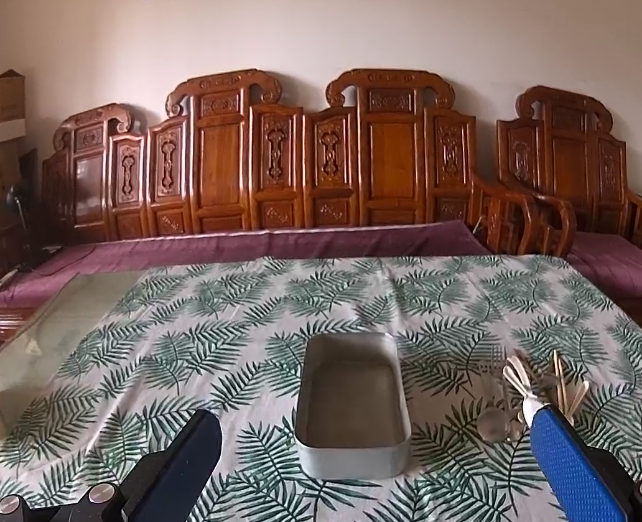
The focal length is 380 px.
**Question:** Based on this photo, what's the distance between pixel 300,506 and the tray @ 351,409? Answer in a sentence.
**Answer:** Between pixel 300,506 and the tray @ 351,409, the distance is 15.3 cm.

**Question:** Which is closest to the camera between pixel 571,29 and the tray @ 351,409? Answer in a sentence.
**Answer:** From the camera's viewpoint, the closer of pixel 571,29 and the tray @ 351,409 is the tray @ 351,409.

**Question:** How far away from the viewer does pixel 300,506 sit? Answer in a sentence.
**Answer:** The camera sees pixel 300,506 at a depth of 32.9 cm.

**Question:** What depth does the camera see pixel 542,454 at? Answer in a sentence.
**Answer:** The image puts pixel 542,454 at a depth of 9.0 cm.

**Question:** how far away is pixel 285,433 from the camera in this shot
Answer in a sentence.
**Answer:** From the viewpoint of this photo, pixel 285,433 is 42.7 cm away.

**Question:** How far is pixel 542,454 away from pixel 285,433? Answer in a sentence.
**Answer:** The distance from pixel 542,454 to pixel 285,433 is 38.4 cm.

